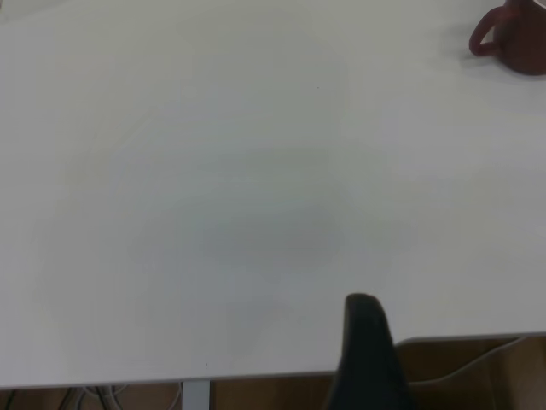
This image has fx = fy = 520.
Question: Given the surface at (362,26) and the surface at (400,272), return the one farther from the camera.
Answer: The surface at (362,26).

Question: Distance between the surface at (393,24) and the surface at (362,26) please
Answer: 37mm.

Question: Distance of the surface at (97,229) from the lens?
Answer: 526mm.

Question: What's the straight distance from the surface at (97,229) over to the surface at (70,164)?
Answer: 85mm.

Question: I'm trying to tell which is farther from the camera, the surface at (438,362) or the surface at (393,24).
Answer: The surface at (438,362).

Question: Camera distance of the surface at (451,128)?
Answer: 553mm.

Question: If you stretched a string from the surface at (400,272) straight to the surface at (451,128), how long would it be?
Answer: 171mm.

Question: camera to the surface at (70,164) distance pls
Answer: 559mm.

